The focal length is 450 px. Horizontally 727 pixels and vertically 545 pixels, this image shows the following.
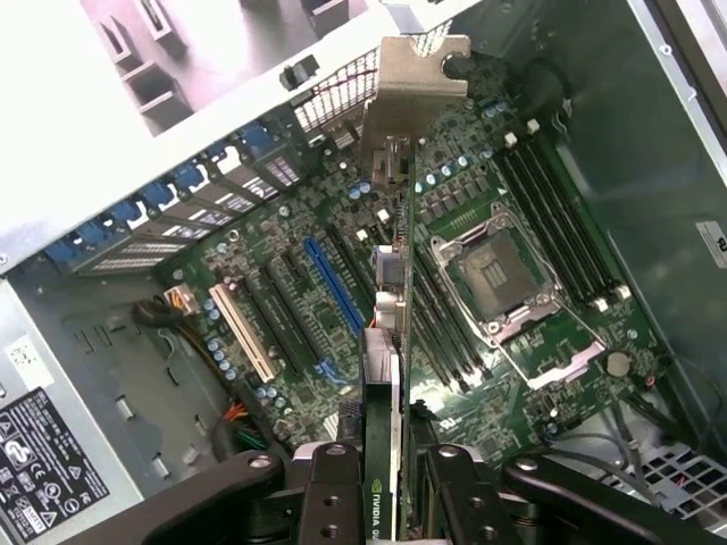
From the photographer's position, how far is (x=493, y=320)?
1.181 feet

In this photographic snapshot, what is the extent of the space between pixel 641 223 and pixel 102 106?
16.93 inches

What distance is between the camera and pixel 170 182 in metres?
0.247

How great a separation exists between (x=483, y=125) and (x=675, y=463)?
31.5 cm

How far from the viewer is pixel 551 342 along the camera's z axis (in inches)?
14.33

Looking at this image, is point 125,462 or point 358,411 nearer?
point 358,411

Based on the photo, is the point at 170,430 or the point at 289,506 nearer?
the point at 289,506

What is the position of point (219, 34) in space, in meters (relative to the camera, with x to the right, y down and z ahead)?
(-0.118, -0.202, 0.368)

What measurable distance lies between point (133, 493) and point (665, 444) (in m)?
0.409

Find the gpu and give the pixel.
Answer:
(382,341)

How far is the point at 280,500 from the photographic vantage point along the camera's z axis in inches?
3.68

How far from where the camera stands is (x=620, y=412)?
0.377 m

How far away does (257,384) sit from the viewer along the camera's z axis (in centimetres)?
36.3

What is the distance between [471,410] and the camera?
1.202ft

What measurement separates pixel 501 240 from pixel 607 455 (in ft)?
0.679

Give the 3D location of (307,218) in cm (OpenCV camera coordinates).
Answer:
(-4.4, -4.8, 36.0)

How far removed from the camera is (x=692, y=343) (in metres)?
0.325

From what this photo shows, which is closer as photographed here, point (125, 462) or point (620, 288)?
point (125, 462)
